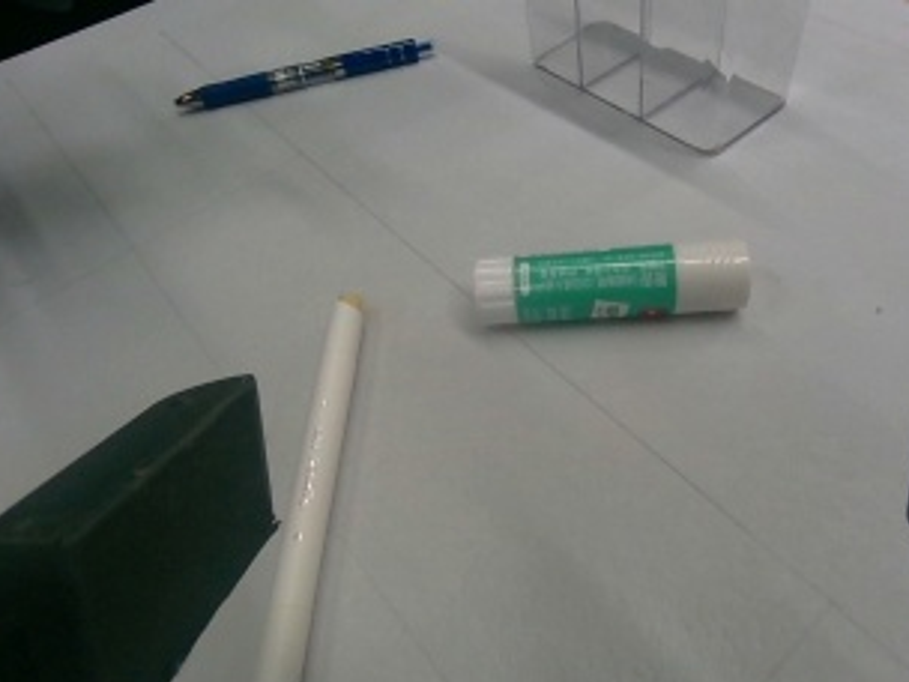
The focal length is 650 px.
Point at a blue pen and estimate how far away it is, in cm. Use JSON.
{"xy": [399, 52], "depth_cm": 36.4}
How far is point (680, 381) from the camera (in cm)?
22.5
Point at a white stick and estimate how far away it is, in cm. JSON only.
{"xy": [279, 668], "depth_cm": 17.3}
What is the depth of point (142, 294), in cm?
28.2
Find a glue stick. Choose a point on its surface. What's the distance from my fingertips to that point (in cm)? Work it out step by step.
Where the fingertips would meet: at (578, 407), depth: about 11.2 cm
Glue stick: at (659, 279), depth: about 22.4 cm
Ahead = object depth - fingertip depth = 22.4 - 11.2 = 11.2 cm
Right of the fingertips: about 3.7 cm
Down from the fingertips: about -3.6 cm
Straight-line distance = sqrt(ahead^2 + right^2 + down^2) = sqrt(11.2^2 + 3.7^2 + (-3.6)^2) = 12.3 cm
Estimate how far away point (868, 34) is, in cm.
33.7
